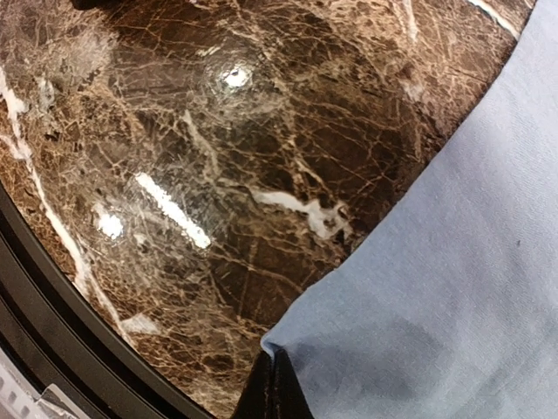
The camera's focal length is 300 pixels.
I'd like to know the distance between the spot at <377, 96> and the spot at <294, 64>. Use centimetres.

About 2.8 cm.

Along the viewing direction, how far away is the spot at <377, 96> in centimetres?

About 8.7 cm.

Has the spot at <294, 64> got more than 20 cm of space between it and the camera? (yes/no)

No.

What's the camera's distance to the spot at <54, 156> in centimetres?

About 9.4 cm.

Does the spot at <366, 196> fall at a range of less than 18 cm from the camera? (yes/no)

Yes.

